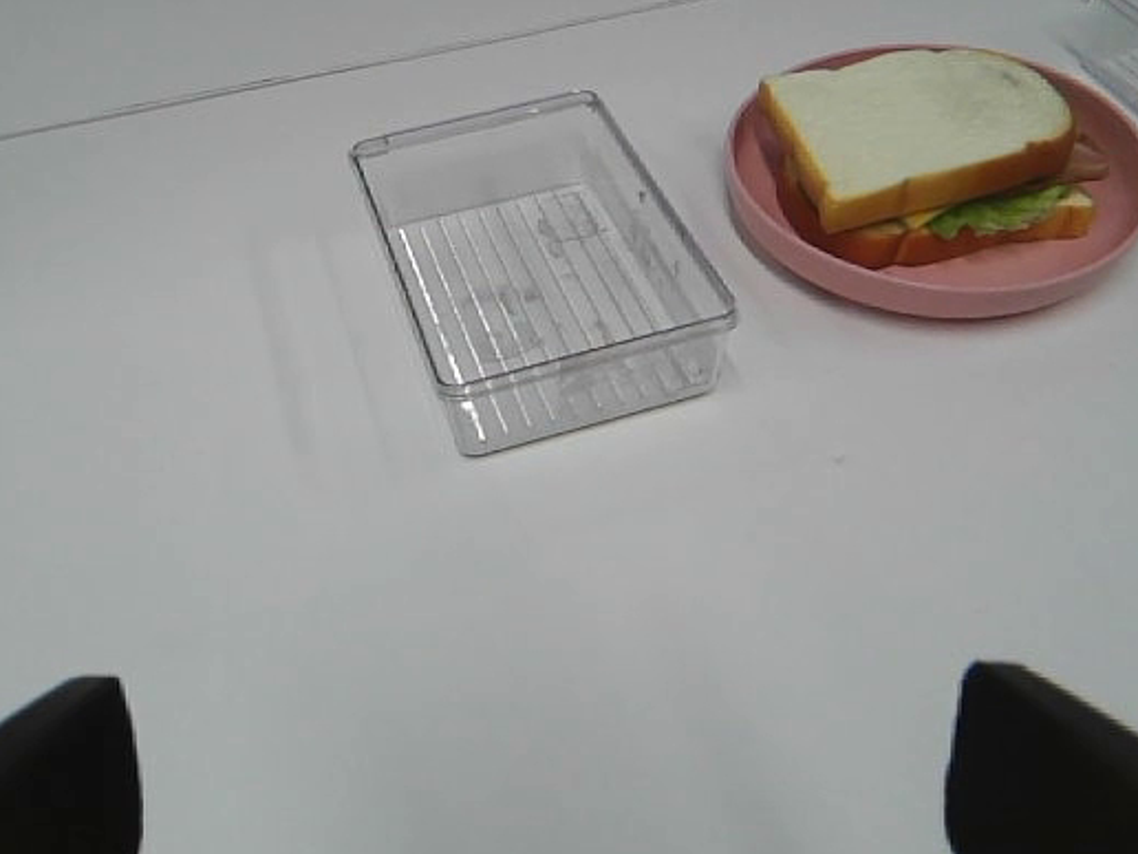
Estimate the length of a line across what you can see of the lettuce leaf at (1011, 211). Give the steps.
True size ≈ 6.4 cm
Endpoints: (929, 227), (1057, 203)
Apparent size = sqrt((1057 - 929)^2 + (227 - 203)^2) = 130 px
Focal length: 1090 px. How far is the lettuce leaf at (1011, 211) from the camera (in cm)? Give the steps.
Depth = focal length * true size / apparent size = 1090 * 6.4 / 130 = 53.7 cm
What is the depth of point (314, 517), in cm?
45.5
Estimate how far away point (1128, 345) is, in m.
0.502
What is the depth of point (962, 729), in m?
0.118
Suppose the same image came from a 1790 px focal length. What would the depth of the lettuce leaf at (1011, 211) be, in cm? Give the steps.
Depth = focal length * true size / apparent size = 1790 * 6.4 / 130 = 88.1 cm
